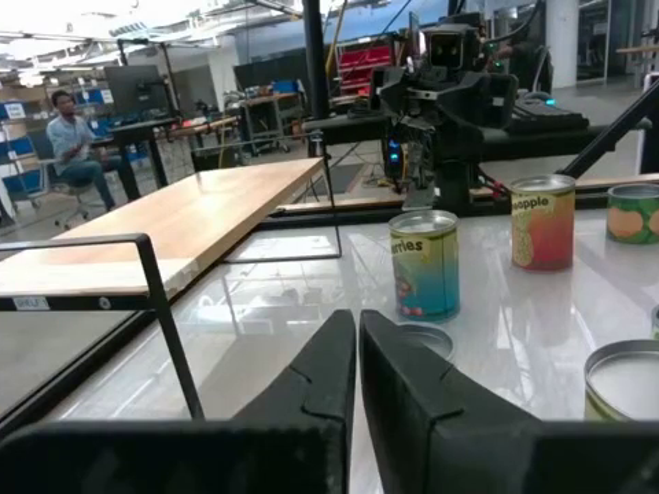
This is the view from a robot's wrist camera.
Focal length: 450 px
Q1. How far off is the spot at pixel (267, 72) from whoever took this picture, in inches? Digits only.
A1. 182.3

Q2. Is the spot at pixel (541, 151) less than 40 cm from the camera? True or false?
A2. false

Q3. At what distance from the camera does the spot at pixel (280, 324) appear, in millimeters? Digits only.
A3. 492

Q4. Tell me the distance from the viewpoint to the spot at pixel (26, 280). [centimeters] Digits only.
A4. 29.7

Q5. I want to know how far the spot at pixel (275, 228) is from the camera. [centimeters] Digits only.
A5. 83.3

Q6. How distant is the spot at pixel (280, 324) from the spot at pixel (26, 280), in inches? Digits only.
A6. 10.1

